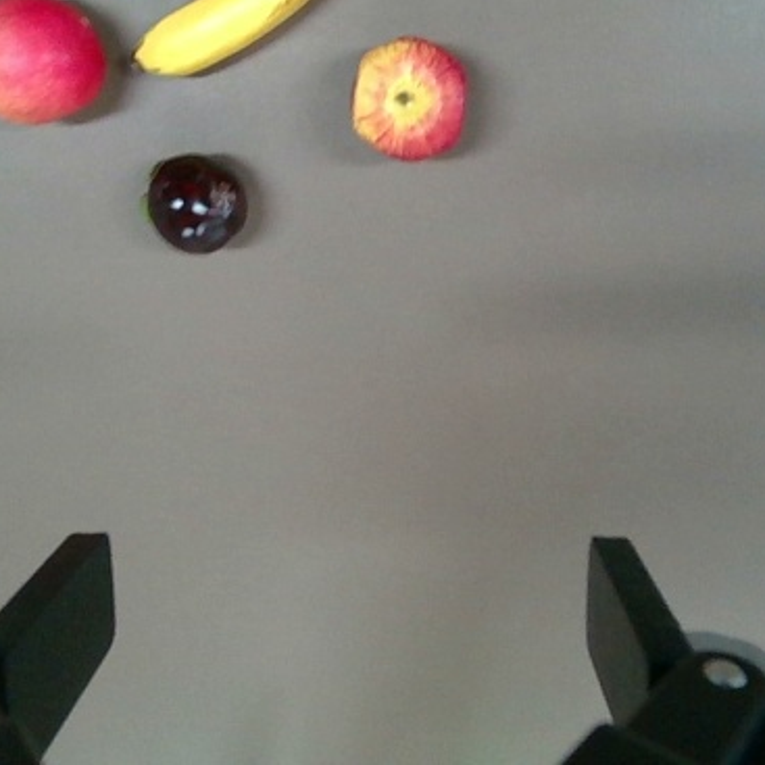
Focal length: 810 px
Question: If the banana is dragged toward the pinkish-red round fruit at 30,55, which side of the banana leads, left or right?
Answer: left

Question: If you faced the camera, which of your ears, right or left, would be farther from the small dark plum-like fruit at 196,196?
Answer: left

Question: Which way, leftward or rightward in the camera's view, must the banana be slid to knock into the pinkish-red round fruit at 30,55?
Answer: leftward

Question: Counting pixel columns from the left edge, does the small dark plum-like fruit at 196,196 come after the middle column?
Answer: no

